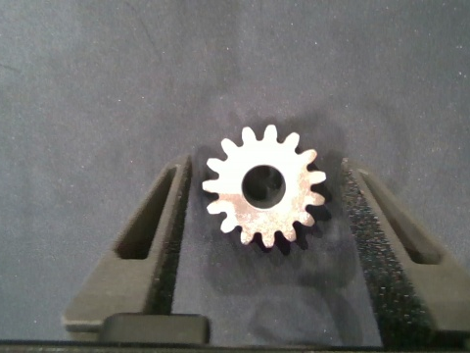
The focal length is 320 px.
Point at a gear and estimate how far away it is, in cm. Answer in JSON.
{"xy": [265, 180], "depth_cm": 13.3}
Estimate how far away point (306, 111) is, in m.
0.133
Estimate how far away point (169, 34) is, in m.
0.132
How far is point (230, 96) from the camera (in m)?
0.133
